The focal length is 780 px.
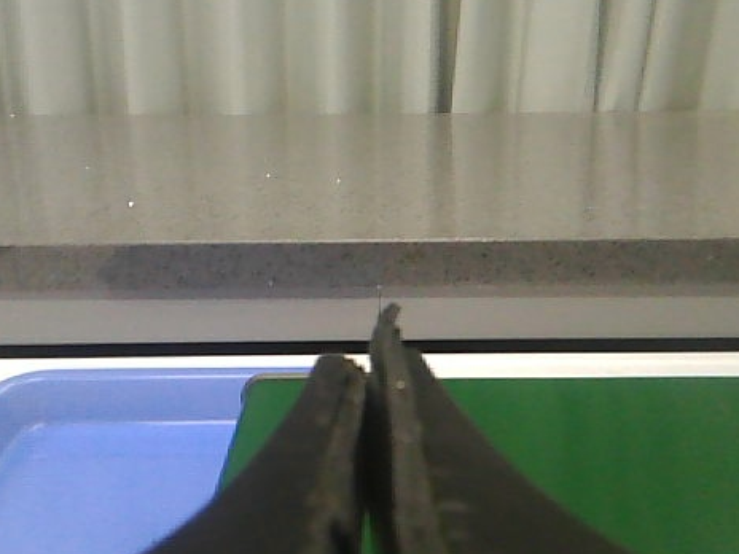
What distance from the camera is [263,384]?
1.449 feet

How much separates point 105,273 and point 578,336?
38.0 cm

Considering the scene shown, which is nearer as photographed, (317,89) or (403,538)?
(403,538)

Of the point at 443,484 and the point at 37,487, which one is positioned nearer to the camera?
the point at 443,484

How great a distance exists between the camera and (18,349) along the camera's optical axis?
642 mm

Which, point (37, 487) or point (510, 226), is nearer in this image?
point (37, 487)

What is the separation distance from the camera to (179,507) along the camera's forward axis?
0.45 m

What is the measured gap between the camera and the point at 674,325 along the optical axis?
2.078ft

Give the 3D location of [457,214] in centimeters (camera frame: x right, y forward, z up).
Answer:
(7.7, 67.4, 5.5)

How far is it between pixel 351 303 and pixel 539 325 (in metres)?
0.15

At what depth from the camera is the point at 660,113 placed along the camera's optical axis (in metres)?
1.16

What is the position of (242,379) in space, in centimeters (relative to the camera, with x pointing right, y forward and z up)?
(-8.6, 53.4, -6.9)

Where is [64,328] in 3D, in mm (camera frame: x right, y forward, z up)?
(-246, 637, -41)

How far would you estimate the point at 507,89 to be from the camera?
1.20 m

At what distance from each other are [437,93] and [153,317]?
72.2 cm

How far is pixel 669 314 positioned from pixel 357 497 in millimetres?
584

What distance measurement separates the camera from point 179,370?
0.54 m

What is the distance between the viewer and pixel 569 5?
45.14 inches

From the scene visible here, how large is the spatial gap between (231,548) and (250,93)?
1202 millimetres

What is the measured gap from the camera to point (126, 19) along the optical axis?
117.0 cm

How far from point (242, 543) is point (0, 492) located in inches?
18.00

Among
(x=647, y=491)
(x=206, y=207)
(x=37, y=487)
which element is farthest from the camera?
(x=206, y=207)

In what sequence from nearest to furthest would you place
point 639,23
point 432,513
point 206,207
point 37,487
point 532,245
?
point 432,513
point 37,487
point 532,245
point 206,207
point 639,23
